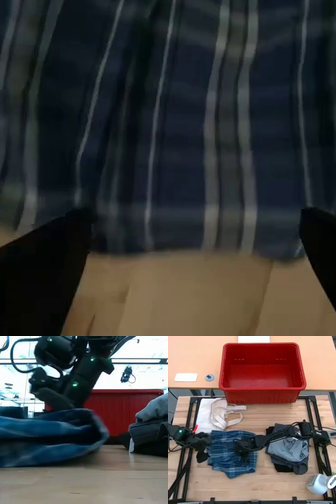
To aim the arm at the shirt at (x=179, y=121), jog it 0.2 inches left and 0.8 inches up.
The fingertips would draw even with the shirt at (x=179, y=121) after a forward move of 3.8 inches.
